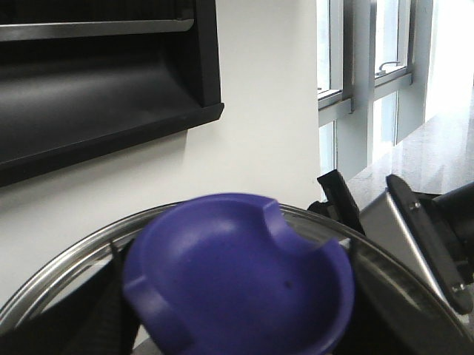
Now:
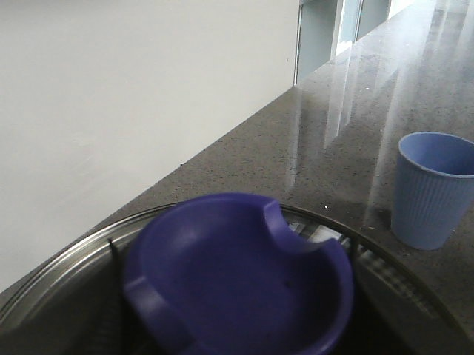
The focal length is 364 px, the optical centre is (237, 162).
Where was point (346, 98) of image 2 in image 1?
hidden
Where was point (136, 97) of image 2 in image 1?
hidden
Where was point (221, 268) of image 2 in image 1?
moved
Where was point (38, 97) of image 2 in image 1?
hidden
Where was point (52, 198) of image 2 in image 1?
hidden
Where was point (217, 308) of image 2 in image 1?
moved
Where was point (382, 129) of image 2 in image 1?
hidden
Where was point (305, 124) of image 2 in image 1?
hidden
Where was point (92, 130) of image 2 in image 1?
hidden
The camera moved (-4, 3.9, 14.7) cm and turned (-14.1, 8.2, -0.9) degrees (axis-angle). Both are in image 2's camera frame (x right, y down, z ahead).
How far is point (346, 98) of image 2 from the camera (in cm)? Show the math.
Same point in image 1: hidden, so can't triangulate
Depth by eye: about 72.1 cm
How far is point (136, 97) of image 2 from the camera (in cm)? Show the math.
Same point in image 1: hidden, so can't triangulate
Depth by eye: about 42.1 cm
